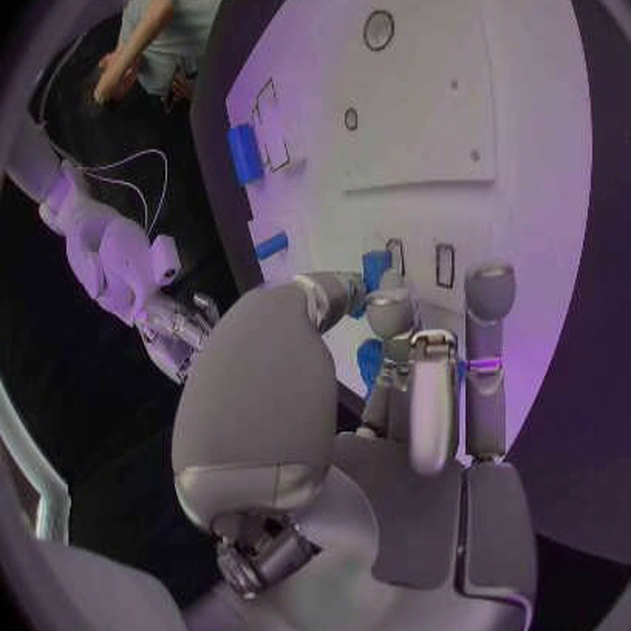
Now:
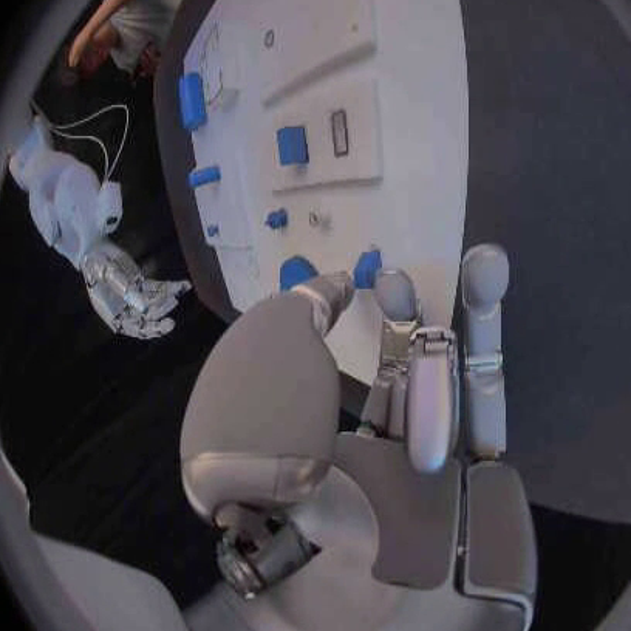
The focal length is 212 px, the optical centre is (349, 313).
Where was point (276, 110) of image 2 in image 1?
[361, 204]
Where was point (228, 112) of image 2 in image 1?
[292, 177]
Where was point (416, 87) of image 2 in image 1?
[532, 242]
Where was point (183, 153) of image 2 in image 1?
[234, 198]
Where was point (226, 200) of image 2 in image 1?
[295, 266]
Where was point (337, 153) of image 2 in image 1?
[441, 283]
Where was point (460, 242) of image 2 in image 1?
[542, 377]
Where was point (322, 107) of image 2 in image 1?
[425, 229]
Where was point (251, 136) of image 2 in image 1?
[327, 219]
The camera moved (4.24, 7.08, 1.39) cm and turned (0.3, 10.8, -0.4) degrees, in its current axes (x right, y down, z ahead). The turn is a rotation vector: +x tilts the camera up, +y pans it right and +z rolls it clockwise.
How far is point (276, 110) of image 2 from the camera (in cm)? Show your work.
In image 1: (361, 204)
Lens distortion: too large to triangulate
Estimated depth ≈ 14.2 cm
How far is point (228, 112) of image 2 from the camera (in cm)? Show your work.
In image 1: (292, 177)
Lens distortion: too large to triangulate
Estimated depth ≈ 17.4 cm
